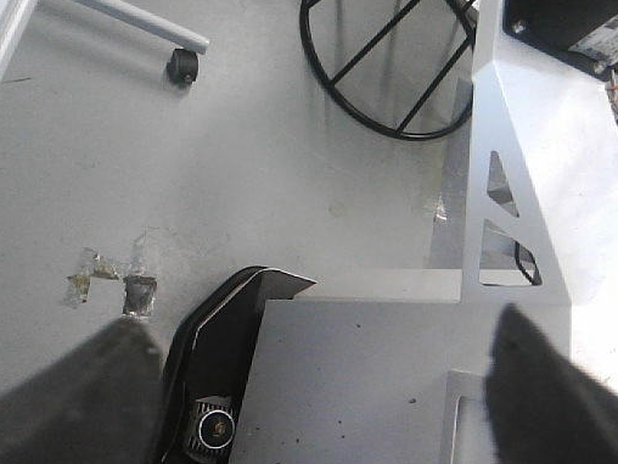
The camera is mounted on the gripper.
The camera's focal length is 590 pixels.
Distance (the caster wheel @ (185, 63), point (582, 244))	820 millimeters
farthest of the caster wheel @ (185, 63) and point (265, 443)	the caster wheel @ (185, 63)
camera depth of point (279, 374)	790 millimeters
